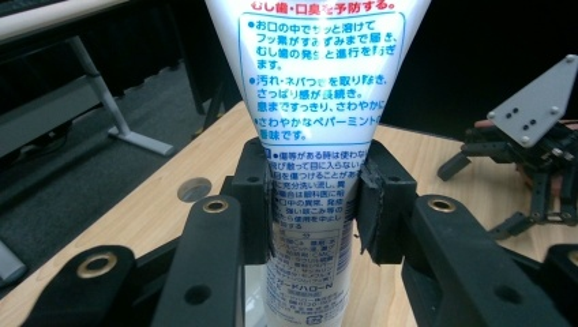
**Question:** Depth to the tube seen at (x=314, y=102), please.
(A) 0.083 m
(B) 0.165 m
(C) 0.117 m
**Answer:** (A) 0.083 m

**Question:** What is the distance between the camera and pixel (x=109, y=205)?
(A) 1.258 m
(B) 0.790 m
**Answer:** (A) 1.258 m

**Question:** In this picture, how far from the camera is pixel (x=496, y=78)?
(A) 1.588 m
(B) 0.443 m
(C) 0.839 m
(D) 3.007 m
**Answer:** (B) 0.443 m

